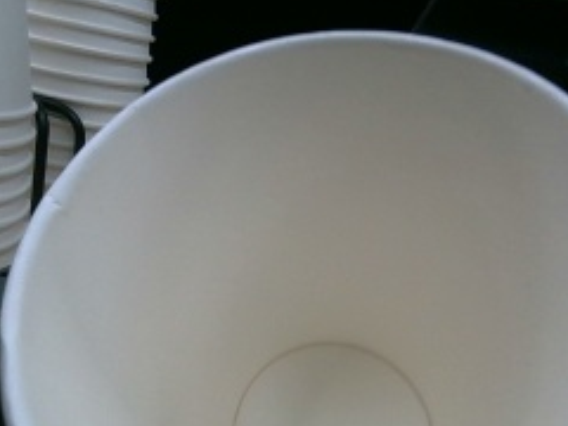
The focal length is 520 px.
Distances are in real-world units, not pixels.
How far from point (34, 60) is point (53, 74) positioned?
0.012 meters

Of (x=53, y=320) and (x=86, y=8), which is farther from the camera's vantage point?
(x=86, y=8)

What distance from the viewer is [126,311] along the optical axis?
8.5 centimetres

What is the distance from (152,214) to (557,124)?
6.1 cm

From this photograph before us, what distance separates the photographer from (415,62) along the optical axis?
0.265 ft

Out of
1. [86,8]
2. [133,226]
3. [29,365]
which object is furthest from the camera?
[86,8]

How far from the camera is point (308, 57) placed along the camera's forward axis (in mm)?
85

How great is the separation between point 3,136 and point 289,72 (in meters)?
0.209

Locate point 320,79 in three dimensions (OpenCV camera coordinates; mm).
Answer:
(6, -22, 86)

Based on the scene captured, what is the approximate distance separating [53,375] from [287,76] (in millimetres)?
58

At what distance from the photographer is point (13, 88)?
24.5 cm

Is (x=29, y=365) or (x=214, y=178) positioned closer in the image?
(x=29, y=365)

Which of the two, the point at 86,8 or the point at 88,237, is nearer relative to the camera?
the point at 88,237

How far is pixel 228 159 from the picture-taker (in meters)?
0.090

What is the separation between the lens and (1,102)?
0.785 feet

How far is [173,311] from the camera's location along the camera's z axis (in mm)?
94

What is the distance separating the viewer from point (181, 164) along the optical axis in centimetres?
8.6

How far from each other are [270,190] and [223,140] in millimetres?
13

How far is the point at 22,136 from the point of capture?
25.7cm

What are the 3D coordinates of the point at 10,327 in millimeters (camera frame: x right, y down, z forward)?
(-35, 15, 63)

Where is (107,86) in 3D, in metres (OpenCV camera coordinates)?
(-0.107, -0.076, 0.309)

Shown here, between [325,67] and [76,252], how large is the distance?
0.049 m

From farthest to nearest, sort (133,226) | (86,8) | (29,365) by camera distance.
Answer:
(86,8)
(133,226)
(29,365)
